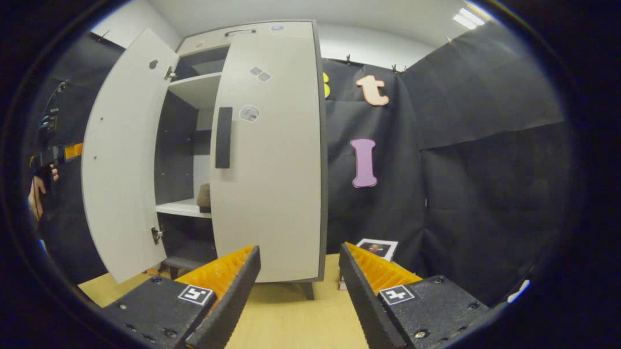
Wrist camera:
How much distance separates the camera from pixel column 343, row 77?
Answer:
1050 millimeters from the camera.
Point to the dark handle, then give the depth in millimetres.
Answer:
column 224, row 137, 374 millimeters
